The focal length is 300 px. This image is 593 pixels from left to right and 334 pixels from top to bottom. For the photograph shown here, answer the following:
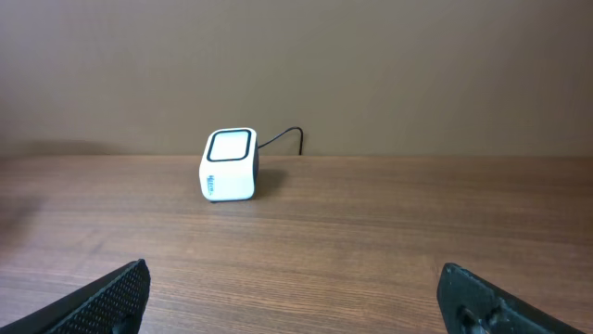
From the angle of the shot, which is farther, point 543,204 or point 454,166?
point 454,166

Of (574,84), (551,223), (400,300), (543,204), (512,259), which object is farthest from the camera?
(574,84)

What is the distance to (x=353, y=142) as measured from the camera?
0.61 metres

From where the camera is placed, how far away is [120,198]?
0.54 m

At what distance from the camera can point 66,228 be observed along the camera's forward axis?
1.536ft

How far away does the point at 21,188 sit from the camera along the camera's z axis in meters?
0.61

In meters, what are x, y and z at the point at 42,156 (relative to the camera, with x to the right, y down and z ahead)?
(-0.668, -0.026, 0.790)

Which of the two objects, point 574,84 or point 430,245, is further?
point 574,84

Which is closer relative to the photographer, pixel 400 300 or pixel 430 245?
pixel 400 300

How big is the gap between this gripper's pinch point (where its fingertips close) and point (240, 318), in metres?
0.24

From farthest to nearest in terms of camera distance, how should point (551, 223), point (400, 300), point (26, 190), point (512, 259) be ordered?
point (26, 190), point (551, 223), point (512, 259), point (400, 300)

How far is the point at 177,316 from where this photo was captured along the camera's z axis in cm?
30.4

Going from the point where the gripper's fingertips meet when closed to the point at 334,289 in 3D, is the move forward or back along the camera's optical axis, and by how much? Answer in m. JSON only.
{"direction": "forward", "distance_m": 0.225}

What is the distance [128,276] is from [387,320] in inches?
10.46

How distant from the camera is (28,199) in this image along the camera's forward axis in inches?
22.40

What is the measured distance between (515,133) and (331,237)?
0.41 metres

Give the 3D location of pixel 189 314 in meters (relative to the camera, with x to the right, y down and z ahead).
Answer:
(-0.107, 0.152, 0.306)

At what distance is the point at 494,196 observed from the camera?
1.469 ft

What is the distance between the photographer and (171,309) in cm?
31.3

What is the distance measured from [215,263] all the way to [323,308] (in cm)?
14.6

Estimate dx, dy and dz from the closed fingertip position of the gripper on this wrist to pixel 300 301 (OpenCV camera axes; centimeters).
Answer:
(0.7, 10.5, 21.4)

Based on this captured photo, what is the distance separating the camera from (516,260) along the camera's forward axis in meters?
0.33

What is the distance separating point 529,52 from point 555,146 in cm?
18.4

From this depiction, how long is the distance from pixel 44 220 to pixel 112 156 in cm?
27.4

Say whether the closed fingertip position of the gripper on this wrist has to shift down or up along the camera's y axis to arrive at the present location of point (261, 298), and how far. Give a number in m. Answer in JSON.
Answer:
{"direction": "down", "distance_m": 0.105}

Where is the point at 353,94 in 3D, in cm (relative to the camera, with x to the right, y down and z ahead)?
(11.3, -13.6, 56.8)

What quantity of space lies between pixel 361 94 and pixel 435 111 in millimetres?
139
